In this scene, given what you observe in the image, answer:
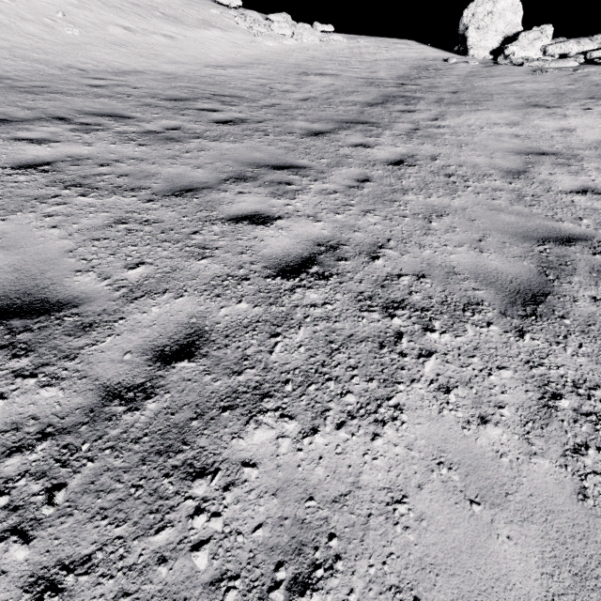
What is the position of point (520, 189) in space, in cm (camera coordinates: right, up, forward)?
(376, 190, 514)

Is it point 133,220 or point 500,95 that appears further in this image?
point 500,95

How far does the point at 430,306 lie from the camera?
104 inches

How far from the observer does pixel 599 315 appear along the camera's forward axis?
8.91 ft

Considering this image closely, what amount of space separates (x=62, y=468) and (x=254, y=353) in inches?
45.8

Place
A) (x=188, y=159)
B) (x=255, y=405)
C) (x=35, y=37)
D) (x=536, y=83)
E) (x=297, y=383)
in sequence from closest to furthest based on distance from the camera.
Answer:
(x=255, y=405), (x=297, y=383), (x=188, y=159), (x=35, y=37), (x=536, y=83)

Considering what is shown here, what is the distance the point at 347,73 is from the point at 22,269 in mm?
15376

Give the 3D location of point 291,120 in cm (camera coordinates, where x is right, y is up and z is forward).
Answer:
(-22, 453, 757)

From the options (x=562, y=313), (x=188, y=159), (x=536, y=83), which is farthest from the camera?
(x=536, y=83)

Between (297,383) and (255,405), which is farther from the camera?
(297,383)

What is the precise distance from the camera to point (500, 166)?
5855mm

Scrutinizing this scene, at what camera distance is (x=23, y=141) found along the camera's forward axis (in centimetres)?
466

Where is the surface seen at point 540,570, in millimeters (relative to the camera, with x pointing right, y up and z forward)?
(1090, -1227, 1365)

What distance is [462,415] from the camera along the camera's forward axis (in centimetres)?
189

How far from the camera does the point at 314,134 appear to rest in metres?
6.77

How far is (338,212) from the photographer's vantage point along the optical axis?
395cm

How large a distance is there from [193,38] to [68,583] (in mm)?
19290

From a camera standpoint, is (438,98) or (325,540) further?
(438,98)

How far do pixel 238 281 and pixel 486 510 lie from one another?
2.28m

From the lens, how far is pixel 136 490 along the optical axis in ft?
4.79

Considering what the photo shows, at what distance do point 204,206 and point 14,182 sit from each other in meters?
2.36

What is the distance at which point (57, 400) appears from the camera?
175 centimetres

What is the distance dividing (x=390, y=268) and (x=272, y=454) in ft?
6.97
